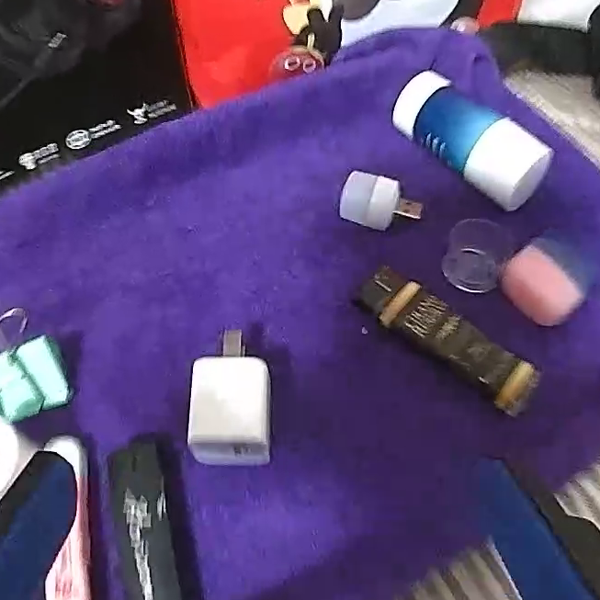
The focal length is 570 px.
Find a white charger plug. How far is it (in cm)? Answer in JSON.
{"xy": [229, 410], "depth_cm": 18.0}
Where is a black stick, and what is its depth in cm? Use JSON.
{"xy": [152, 549], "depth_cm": 17.0}
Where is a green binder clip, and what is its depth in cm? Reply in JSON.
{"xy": [12, 379], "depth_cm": 20.0}
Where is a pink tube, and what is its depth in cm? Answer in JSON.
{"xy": [69, 576], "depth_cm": 16.3}
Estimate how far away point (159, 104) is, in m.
0.281
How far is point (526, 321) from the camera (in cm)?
22.2
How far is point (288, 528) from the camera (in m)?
0.184
